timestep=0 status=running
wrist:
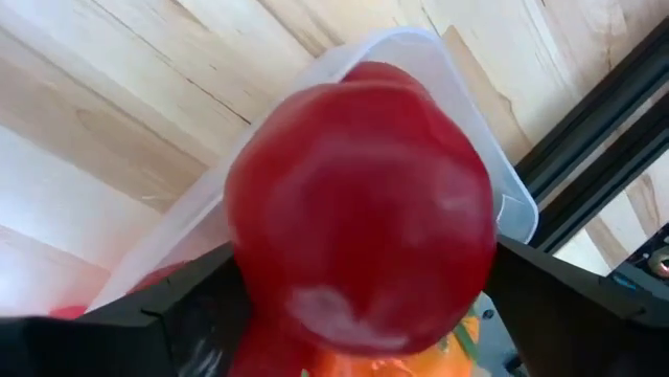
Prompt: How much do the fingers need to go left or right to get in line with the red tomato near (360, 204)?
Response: left by 0.6 cm

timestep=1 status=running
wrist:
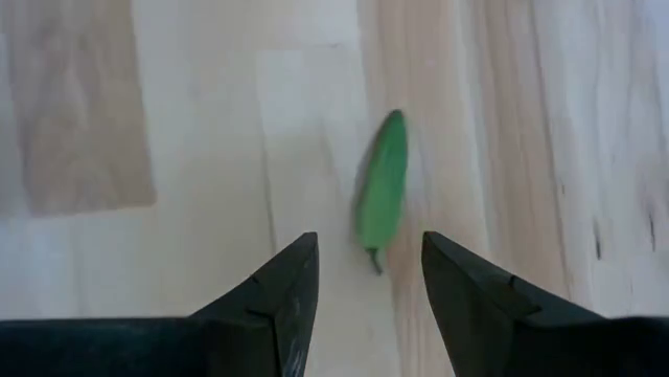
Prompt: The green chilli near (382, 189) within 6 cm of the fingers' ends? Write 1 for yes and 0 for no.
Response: 1

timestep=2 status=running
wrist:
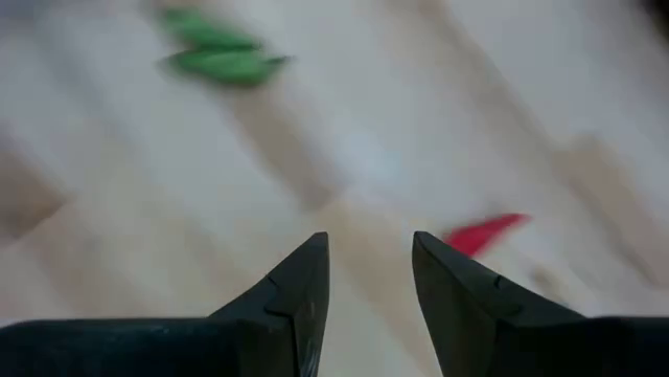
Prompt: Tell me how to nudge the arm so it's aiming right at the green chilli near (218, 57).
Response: left by 7.3 cm, up by 5.8 cm

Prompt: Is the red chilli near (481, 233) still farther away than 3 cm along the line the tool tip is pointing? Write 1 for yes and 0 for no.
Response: 1

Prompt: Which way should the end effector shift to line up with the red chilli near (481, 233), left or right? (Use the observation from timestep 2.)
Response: right

